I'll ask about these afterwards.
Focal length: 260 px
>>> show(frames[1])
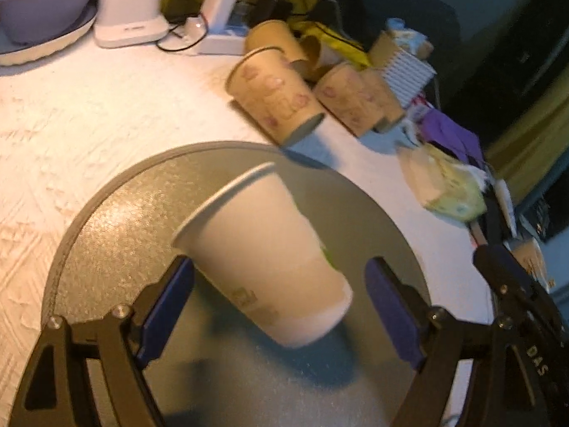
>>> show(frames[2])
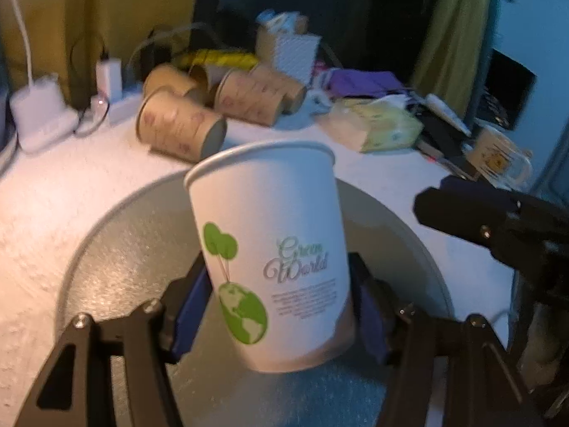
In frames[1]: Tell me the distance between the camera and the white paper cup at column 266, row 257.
10.6 cm

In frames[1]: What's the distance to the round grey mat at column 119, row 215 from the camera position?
14.3 cm

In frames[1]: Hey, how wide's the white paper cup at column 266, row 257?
5.5 cm

